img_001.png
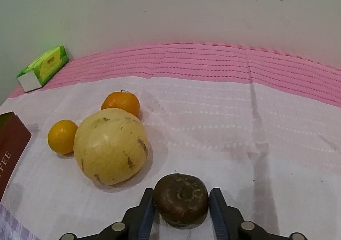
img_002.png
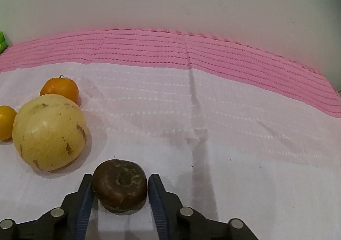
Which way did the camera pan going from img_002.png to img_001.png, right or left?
left
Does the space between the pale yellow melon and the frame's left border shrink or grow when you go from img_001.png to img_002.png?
shrink
